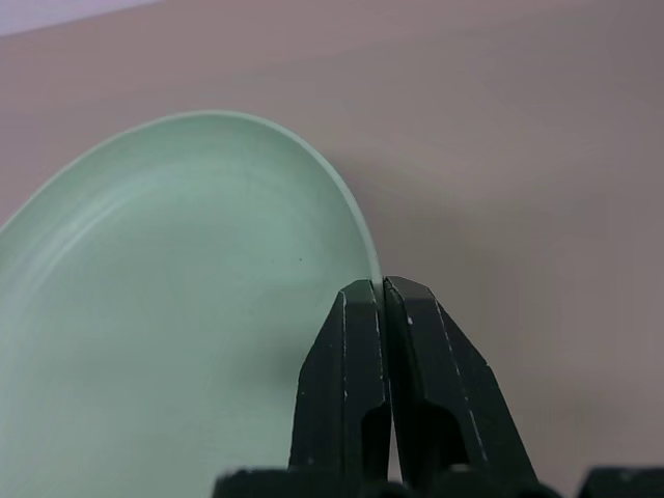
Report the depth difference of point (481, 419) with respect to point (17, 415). -9.8 cm
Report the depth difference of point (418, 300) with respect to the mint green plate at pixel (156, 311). -7.0 cm
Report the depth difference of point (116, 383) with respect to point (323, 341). 7.1 cm
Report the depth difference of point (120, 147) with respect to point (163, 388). 3.6 cm
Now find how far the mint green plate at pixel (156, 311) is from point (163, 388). 3.0 cm
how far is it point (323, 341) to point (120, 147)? 14.2 cm
